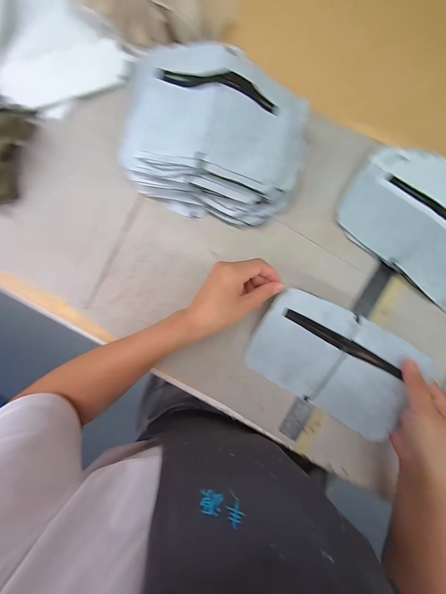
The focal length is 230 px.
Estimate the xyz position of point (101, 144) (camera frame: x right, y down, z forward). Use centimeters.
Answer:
(-18.9, -23.7, 36.3)

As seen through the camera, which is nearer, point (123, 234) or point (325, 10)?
point (123, 234)

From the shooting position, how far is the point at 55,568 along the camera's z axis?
0.12 metres

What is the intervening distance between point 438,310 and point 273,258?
23.6 centimetres

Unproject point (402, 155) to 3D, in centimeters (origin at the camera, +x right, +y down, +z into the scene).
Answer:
(26.4, -20.9, 34.4)

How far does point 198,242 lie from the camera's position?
0.35 meters

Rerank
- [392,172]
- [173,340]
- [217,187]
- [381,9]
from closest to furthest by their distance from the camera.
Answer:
[173,340], [217,187], [392,172], [381,9]

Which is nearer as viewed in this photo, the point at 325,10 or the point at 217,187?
the point at 217,187

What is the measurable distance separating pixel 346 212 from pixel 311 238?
0.07m

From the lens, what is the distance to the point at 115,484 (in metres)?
0.18

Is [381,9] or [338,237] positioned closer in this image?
[338,237]

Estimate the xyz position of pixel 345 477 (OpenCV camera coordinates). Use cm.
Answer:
(16.3, 24.1, 31.1)

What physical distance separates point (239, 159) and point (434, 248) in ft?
0.92

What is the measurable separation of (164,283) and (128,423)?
0.32m

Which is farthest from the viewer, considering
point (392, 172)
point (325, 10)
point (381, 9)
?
point (325, 10)

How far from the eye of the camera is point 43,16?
13.57 inches

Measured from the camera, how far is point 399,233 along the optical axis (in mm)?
318

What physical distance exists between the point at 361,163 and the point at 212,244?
0.24 metres

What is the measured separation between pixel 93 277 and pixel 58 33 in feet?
1.20

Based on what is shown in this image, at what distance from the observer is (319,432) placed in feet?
1.05

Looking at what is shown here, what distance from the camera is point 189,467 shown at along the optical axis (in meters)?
0.20

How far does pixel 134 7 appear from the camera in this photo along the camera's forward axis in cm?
32.2

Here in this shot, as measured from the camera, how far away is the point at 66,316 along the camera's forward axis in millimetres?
341
